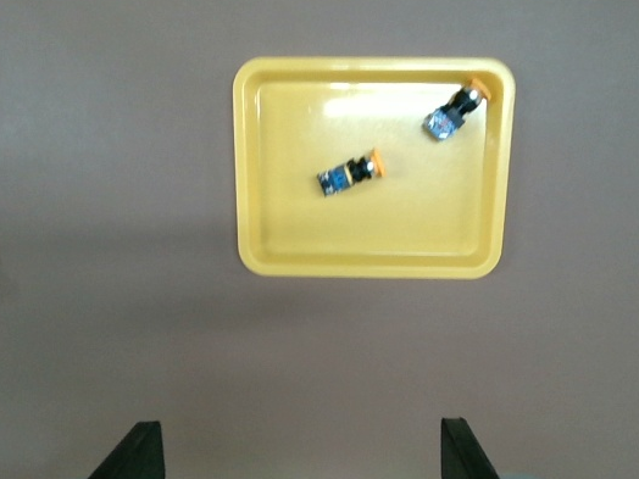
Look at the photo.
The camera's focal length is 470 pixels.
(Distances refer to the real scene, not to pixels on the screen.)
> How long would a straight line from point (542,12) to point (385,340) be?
45.0 centimeters
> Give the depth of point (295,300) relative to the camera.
64.2 centimeters
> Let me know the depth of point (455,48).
56.9 centimeters
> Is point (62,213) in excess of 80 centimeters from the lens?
no
